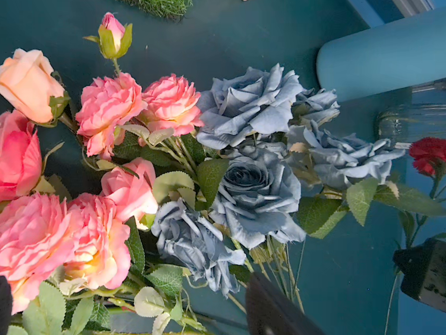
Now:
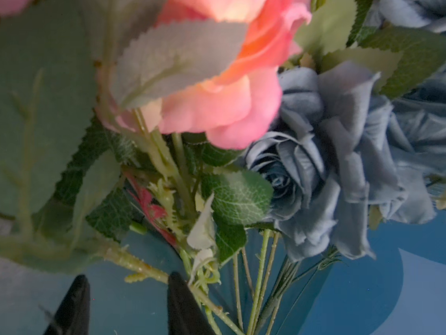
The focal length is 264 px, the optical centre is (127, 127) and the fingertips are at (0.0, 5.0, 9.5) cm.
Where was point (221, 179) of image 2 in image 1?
[149, 277]
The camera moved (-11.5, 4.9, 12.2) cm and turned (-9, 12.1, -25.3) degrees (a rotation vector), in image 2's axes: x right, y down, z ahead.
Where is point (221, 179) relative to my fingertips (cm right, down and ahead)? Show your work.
Match in image 1: (149, 277)
Lens distortion: small
Without the rotation = (149, 277) rotated by (9, -12.1, 25.3) degrees = (40, 214)
Disparity in x = 40 − 221 = -181 px
Pixels from centre = 40 − 127 = -87 px
Depth = (focal length × move right − pixels from centre × move ahead) ÷ disparity = (264 × (-11.5) − (-87) × 12.2) ÷ (-181) = (-3036 − (-1061.4)) ÷ (-181) = -1974.6 ÷ (-181) = 10.9 cm
Right of the camera = (x − centre x) × depth ÷ focal length = (221 − 127) × 10.9 ÷ 264 = 3.9 cm
Down from the camera = (y − centre y) × depth ÷ focal length = (179 − 127) × 10.9 ÷ 264 = 2.1 cm
From the fingertips = (right, down, depth) − fingertips = (3.9, 2.1, 10.9) − (0.0, 5.0, 9.5) = (3.9, -2.9, 1.4) cm
Is that point where the fingertips would close? no
